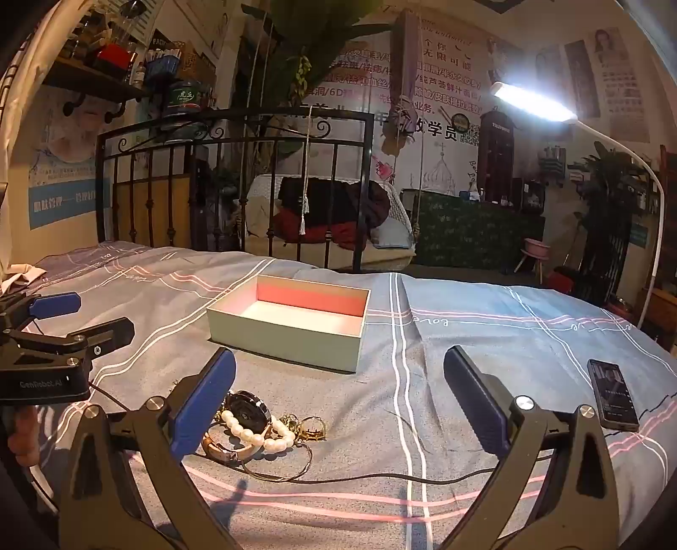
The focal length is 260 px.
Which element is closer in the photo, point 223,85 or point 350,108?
point 223,85

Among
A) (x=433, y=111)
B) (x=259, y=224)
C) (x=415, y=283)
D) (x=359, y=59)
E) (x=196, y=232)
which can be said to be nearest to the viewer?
(x=415, y=283)

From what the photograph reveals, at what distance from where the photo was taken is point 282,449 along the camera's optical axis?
15.9 cm

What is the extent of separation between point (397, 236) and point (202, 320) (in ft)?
4.700

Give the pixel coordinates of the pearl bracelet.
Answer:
[256, 435]

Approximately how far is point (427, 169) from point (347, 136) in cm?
95.6

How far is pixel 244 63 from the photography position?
186.8 centimetres

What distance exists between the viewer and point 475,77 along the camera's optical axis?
7.490 feet

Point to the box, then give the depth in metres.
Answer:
(288, 339), 0.290 metres

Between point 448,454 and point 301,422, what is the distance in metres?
0.132

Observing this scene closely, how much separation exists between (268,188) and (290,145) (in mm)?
809

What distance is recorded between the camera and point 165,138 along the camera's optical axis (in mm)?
811

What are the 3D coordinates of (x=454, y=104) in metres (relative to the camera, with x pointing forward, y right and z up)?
(2.411, 1.396, 2.026)

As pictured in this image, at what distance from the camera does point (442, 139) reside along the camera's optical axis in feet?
8.356

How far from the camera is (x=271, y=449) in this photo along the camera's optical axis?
15.4 centimetres

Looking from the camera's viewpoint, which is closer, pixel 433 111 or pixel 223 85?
pixel 223 85

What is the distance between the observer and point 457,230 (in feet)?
7.982

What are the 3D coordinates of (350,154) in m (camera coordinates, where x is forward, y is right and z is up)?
(2.543, 0.132, 1.249)

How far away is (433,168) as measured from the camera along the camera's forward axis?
2.647 meters
